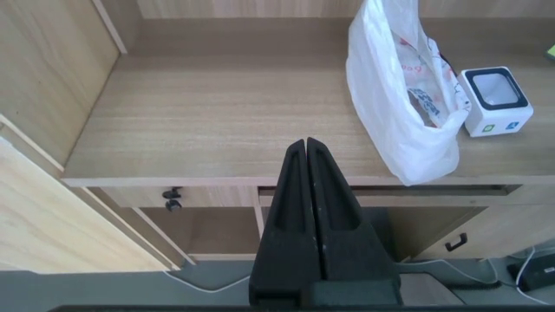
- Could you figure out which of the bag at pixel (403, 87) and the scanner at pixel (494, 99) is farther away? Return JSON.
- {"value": "scanner"}
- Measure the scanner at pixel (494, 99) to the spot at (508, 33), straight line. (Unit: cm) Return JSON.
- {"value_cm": 35.3}
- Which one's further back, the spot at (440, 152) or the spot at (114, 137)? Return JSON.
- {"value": "spot at (114, 137)"}
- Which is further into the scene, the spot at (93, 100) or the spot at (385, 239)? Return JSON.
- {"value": "spot at (385, 239)"}
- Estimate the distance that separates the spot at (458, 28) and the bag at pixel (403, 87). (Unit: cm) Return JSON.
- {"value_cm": 46.2}
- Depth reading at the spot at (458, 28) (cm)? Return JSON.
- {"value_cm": 70.1}
